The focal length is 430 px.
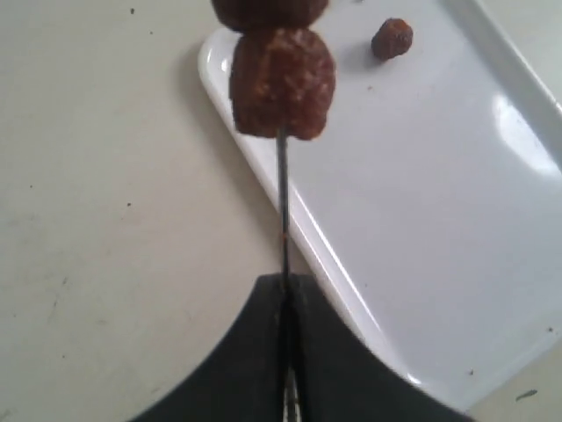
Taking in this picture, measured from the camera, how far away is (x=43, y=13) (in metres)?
0.274

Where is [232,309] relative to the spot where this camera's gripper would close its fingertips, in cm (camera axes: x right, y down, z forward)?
(-2.8, 3.4, 12.2)

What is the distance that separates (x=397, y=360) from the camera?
0.793 ft

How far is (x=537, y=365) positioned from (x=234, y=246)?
187 mm

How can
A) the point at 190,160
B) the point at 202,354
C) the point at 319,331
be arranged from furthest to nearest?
the point at 190,160 > the point at 202,354 > the point at 319,331

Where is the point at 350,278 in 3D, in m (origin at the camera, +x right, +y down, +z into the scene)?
(0.041, 0.050, 0.250)

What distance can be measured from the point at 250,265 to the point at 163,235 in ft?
0.173

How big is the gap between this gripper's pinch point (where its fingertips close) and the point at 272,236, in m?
0.134

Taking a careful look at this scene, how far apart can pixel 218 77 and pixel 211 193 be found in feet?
0.241

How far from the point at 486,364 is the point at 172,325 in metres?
0.177

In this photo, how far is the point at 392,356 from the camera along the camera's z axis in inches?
9.49

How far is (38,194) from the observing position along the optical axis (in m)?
0.246

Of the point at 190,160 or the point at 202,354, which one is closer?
the point at 202,354

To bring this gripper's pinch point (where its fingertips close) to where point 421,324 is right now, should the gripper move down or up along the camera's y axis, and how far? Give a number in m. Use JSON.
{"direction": "down", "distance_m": 0.044}

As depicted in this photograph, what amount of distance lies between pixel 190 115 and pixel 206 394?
219 mm

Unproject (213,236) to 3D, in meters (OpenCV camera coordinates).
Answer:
(-0.038, 0.026, 0.250)

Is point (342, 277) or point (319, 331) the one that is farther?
point (342, 277)

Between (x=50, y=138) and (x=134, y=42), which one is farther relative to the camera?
(x=134, y=42)

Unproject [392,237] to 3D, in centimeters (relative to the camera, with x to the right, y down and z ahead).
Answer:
(6.7, 2.8, 25.9)

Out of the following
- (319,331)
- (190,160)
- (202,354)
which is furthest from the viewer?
(190,160)

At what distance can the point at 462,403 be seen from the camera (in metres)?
0.238

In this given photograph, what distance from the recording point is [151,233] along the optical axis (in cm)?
24.7

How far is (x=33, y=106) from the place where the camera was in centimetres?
25.8

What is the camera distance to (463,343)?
248 millimetres

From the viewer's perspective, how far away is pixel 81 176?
251 millimetres

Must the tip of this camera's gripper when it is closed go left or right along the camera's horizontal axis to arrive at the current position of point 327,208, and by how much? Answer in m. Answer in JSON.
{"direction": "right", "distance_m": 0.027}

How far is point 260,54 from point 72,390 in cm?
21.1
